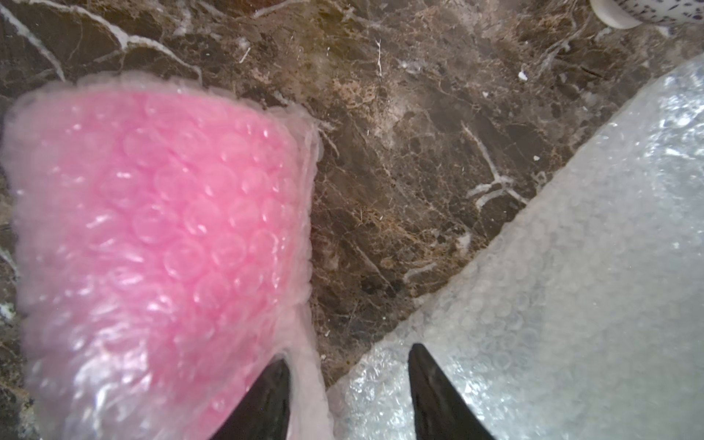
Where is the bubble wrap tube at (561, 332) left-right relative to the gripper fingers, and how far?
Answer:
right 4.9 inches
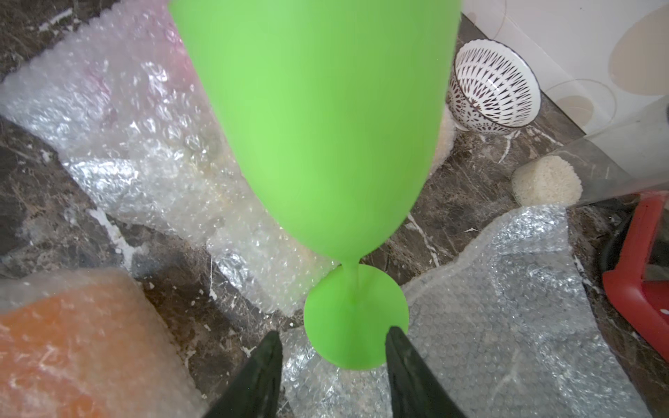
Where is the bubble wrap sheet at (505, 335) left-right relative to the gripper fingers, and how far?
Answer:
right 7.2 inches
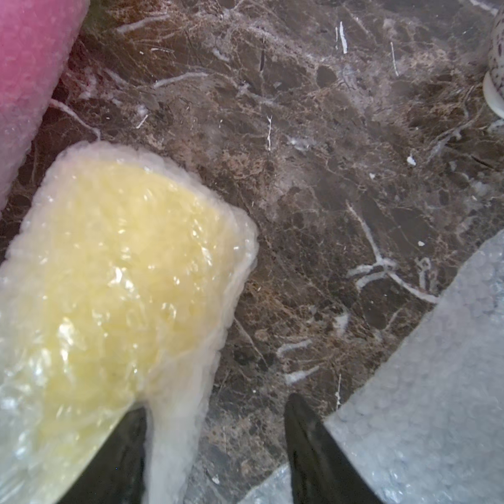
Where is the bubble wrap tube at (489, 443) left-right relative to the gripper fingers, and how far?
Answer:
right 6.5 inches
